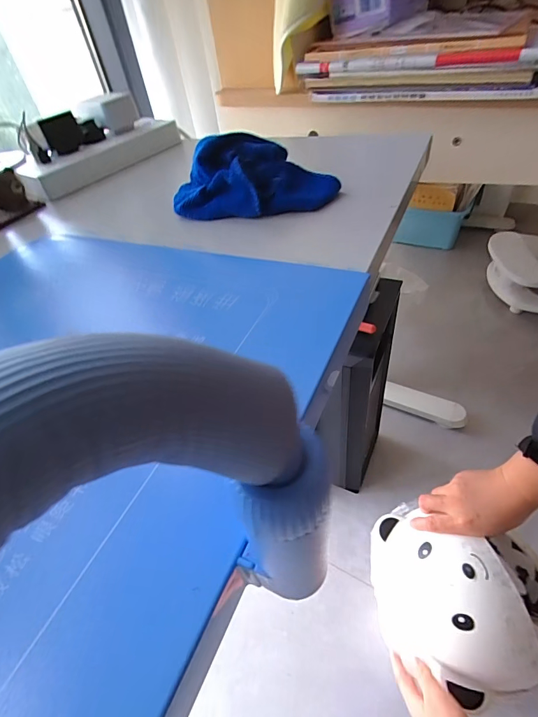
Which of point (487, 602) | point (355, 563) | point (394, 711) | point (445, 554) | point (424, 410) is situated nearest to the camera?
point (487, 602)

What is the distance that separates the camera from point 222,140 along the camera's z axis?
317mm

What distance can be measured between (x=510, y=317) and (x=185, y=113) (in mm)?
1128

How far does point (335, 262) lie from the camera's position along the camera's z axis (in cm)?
65.1

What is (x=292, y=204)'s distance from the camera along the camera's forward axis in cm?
32.0

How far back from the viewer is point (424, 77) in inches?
18.63

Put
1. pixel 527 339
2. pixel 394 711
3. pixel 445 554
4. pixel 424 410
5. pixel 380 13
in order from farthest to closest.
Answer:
pixel 527 339 → pixel 424 410 → pixel 394 711 → pixel 380 13 → pixel 445 554

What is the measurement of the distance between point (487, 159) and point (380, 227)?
0.556 feet

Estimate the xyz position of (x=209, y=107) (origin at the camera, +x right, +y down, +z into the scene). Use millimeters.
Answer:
(-119, -503, 741)

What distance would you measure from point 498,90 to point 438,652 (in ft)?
2.212

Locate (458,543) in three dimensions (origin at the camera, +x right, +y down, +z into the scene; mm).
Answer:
(230, 226, 452)

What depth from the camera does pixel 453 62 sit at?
0.451 meters

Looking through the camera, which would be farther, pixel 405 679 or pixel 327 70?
pixel 327 70

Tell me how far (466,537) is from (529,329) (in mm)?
970

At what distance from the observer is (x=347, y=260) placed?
65.9 cm

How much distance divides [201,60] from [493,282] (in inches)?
43.77

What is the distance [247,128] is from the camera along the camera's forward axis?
28.03 inches

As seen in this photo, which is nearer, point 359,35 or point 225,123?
point 359,35

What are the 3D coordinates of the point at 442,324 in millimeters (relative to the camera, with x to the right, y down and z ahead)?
(592, -116, 1265)

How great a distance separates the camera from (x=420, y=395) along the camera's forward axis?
98.8cm

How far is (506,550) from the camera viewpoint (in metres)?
0.542

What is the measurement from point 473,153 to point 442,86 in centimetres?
12.0

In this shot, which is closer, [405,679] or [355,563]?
[405,679]
